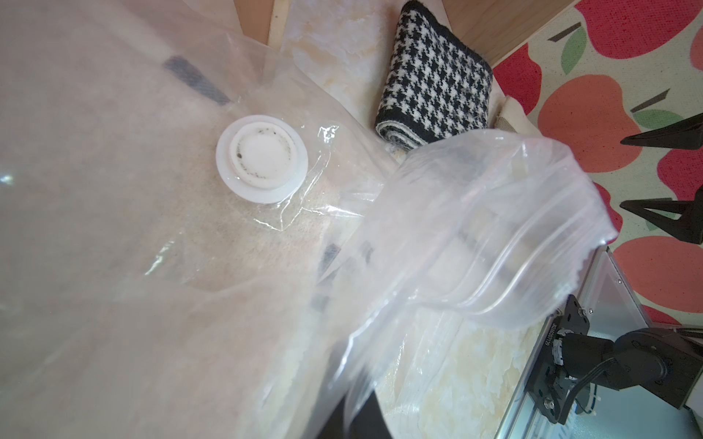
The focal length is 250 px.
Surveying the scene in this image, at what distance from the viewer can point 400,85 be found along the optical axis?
31.3cm

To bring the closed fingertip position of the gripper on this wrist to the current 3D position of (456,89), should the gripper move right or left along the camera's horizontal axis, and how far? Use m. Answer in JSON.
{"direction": "right", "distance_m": 0.156}

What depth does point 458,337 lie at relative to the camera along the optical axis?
33.1 cm

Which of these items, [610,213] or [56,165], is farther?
[610,213]

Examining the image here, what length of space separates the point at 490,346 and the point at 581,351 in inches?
5.94

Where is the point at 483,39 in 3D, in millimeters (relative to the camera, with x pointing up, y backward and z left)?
(273, -407, -225)

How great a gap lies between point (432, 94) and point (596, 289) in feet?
1.705

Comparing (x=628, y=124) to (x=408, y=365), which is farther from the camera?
(x=628, y=124)

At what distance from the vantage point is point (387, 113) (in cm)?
29.8

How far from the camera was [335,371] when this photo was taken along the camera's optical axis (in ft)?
0.252

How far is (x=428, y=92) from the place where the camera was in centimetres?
32.8

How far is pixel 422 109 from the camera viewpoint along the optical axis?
317mm

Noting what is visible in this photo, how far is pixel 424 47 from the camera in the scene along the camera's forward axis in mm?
336

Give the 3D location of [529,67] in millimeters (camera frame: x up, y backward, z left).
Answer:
(276, -488, -361)

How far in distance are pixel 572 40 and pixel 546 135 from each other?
164 millimetres

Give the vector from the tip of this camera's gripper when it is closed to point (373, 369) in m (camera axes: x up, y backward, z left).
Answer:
(-0.095, -0.152, -0.026)

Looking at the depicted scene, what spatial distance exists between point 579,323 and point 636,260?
0.997 feet

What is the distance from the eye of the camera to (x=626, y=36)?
0.386 metres

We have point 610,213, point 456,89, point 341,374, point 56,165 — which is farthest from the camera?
point 610,213

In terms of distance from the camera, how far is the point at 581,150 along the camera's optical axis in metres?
0.502

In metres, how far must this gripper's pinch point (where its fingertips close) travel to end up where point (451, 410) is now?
0.303

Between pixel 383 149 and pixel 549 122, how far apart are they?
436 millimetres

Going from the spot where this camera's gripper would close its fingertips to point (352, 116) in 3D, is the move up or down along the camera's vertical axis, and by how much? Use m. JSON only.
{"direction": "up", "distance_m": 0.168}

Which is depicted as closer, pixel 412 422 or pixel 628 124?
pixel 412 422

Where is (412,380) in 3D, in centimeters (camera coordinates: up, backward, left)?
(-17.7, -28.1, -7.4)

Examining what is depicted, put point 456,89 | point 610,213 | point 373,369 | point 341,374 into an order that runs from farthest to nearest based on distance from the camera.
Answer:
point 610,213, point 456,89, point 373,369, point 341,374

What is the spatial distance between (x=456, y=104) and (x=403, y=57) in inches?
3.84
